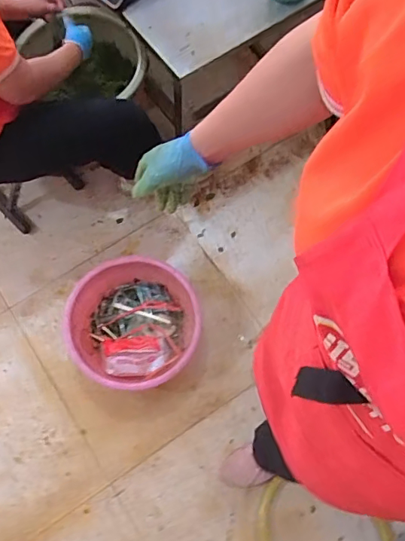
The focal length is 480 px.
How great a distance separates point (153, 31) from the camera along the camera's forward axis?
4.214 feet

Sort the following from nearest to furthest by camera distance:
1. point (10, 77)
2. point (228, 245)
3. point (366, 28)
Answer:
point (366, 28), point (10, 77), point (228, 245)

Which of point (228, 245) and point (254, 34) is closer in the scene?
point (254, 34)

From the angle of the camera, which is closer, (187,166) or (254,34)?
(187,166)

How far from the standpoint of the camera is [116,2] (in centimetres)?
129.8

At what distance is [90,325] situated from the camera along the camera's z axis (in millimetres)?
1434

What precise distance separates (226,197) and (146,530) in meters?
1.05

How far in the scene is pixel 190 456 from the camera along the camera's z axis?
131.0 cm

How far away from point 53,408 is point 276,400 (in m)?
0.85

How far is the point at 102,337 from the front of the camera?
141.9cm

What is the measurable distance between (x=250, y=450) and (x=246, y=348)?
307 mm

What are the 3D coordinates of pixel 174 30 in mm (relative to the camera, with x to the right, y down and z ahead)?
(-77, -625, 1277)

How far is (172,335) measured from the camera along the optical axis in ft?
4.68

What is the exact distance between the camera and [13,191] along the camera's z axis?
1577mm

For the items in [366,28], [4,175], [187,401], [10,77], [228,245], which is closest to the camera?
[366,28]

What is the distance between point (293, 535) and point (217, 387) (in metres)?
0.44

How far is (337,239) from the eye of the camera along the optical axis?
295 millimetres

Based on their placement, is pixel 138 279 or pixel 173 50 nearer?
pixel 173 50

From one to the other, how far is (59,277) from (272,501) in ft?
3.01

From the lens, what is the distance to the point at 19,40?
1.40m

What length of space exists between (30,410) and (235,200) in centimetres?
93.2

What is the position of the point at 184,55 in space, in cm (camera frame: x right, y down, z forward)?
(-4.9, -54.4, 123.8)

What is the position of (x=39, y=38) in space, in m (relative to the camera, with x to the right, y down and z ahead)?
(-0.492, -0.695, 1.440)
